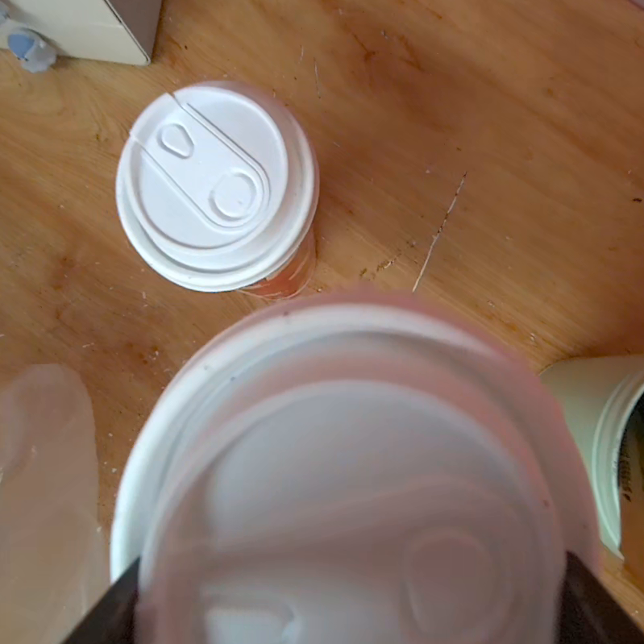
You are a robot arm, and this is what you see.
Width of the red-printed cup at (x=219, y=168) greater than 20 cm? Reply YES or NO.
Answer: NO.
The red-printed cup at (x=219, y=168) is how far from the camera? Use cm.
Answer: 23.4
